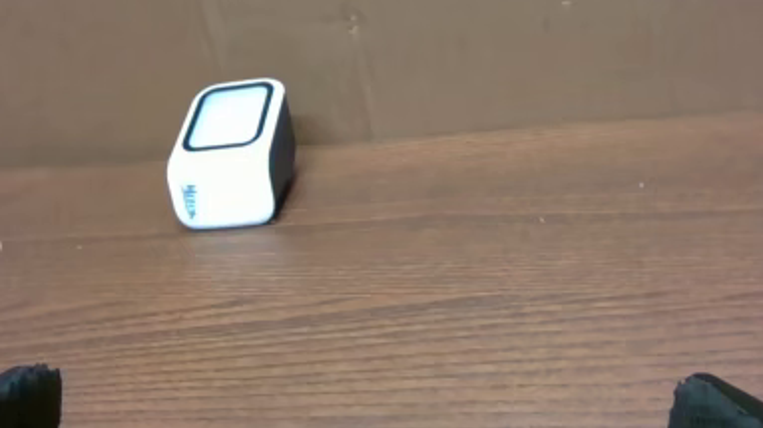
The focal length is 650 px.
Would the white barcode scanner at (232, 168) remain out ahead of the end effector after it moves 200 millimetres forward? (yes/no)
yes
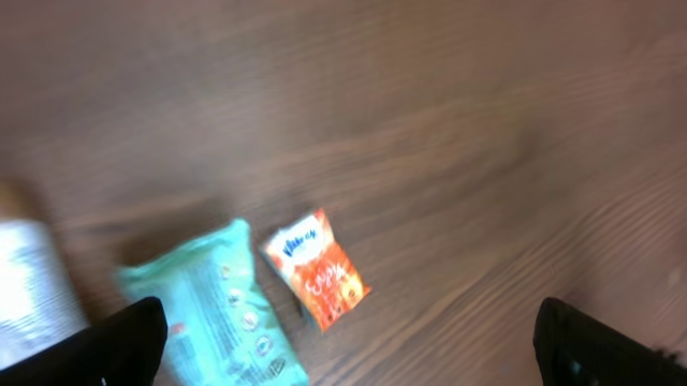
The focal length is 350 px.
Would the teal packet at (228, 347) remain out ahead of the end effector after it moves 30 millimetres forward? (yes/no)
yes
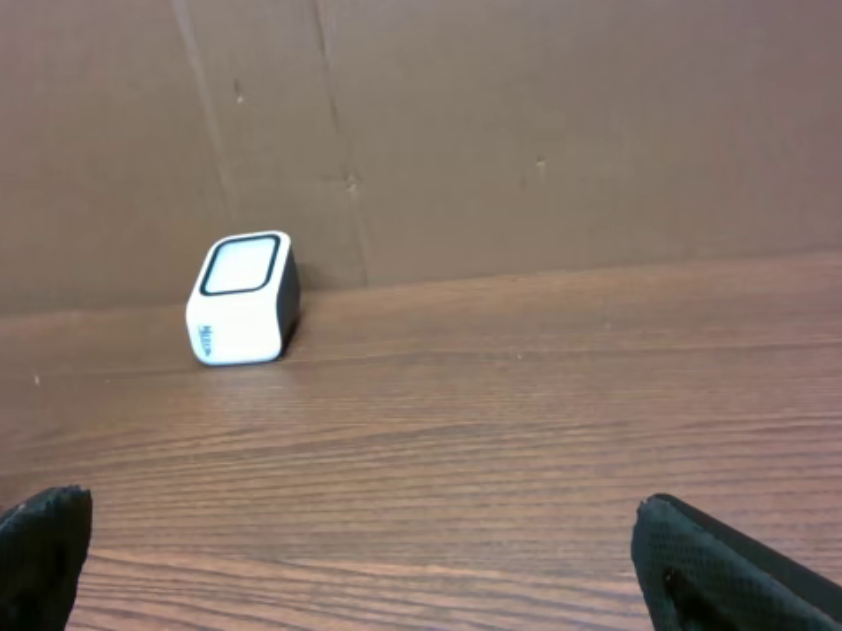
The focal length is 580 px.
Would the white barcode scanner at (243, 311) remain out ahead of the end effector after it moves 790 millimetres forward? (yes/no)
no
